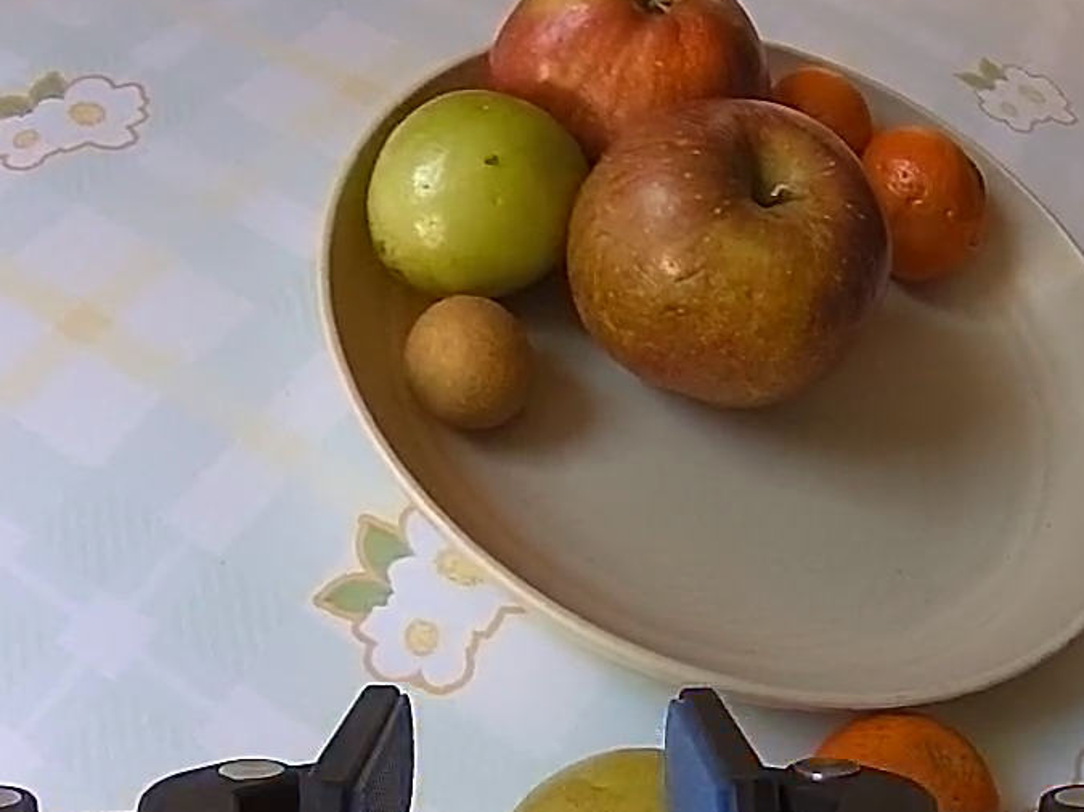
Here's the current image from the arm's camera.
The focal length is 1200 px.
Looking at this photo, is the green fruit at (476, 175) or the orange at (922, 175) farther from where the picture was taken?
The orange, by depth.

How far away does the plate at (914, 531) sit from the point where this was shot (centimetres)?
Around 25.8 centimetres.

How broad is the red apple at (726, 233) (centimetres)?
It's about 6.1 centimetres across.

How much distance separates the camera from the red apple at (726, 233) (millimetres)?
About 220 millimetres.

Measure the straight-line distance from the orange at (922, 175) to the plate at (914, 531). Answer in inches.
It's about 3.5 inches.

